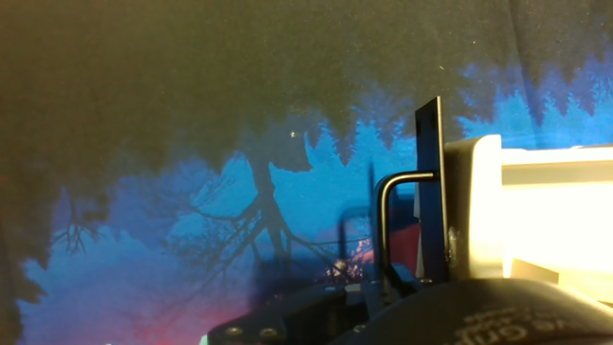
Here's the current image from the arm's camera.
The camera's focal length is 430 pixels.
Input: Distance from camera to the spot at pixel (x=271, y=196): does it exceed 74 cm? Reply YES or NO.
Output: NO
Input: What's the camera's distance to the spot at pixel (x=534, y=136)?
Output: About 37.5 cm
Input: Depth to the spot at pixel (x=373, y=188), please.
Output: About 36.7 cm
Input: How far is the spot at pixel (x=534, y=136) to the spot at pixel (x=373, y=188)?
Output: About 14.7 cm
Input: Estimate the real-world distance between the spot at pixel (x=50, y=118) and the spot at pixel (x=294, y=17).
Output: About 21.6 cm
